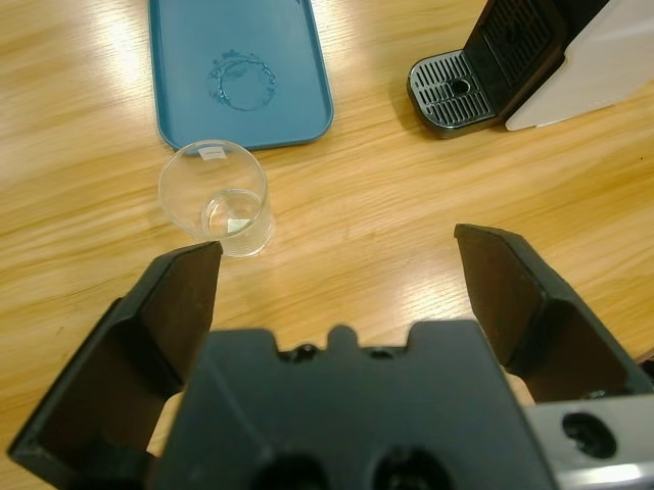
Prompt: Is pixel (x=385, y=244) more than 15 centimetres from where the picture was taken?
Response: yes

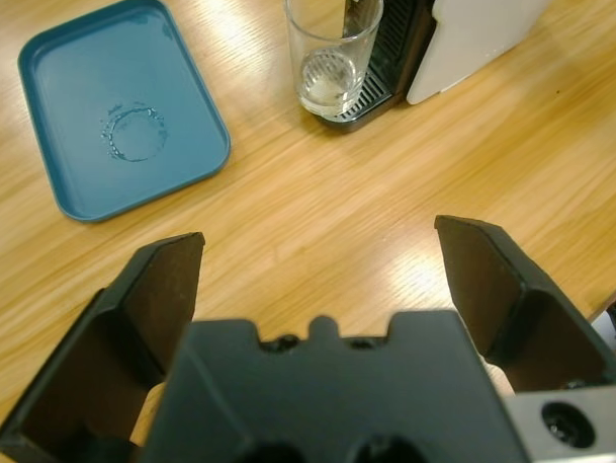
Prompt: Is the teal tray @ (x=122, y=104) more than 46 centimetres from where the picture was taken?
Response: no

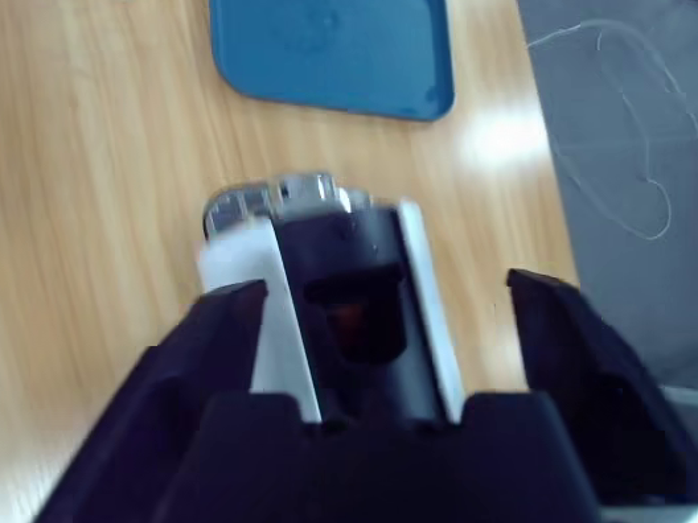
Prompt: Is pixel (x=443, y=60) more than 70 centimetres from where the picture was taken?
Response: no

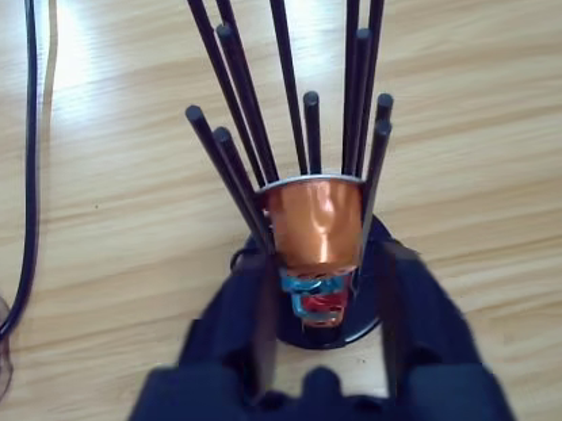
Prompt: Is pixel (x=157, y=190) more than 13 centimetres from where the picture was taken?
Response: yes

